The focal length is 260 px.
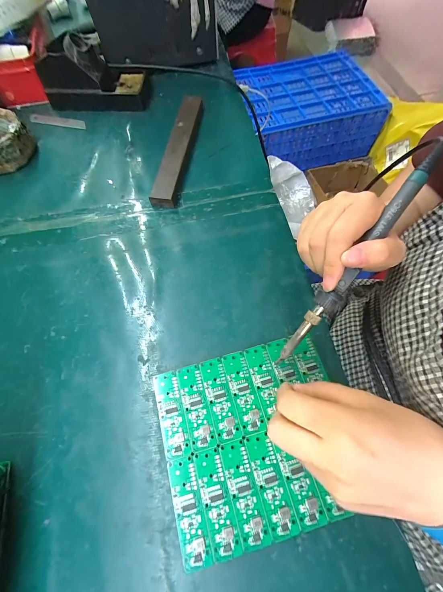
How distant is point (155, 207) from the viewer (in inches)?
13.05

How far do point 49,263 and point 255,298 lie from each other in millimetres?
240

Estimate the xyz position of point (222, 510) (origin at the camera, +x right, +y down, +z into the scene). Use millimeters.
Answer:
(0, 161, 194)

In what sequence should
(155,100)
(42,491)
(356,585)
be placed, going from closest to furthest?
(356,585), (42,491), (155,100)

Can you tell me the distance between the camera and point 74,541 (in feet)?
0.645

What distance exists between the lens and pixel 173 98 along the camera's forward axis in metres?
0.423

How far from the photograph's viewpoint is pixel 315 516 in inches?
7.49

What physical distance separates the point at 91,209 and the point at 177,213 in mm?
113

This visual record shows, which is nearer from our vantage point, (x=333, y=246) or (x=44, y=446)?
(x=333, y=246)

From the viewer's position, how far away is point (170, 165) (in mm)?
339

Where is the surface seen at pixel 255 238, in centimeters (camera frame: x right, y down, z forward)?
(4.0, -6.8, 30.7)

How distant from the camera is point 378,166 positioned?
3.189 feet

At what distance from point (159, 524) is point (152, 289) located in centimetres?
20.5

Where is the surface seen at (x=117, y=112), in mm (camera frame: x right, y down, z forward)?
(-165, -289, 408)

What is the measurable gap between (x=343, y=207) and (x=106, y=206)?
0.923 feet

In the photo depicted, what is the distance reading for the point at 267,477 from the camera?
0.660 feet

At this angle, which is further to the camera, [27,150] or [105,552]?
[27,150]

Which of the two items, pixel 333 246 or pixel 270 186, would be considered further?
pixel 270 186

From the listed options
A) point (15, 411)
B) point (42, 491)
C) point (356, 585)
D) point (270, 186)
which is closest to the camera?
point (356, 585)

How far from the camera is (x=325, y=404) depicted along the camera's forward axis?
0.163 meters

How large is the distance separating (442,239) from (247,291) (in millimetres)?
169

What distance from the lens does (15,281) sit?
290 millimetres

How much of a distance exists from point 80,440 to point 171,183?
288 millimetres
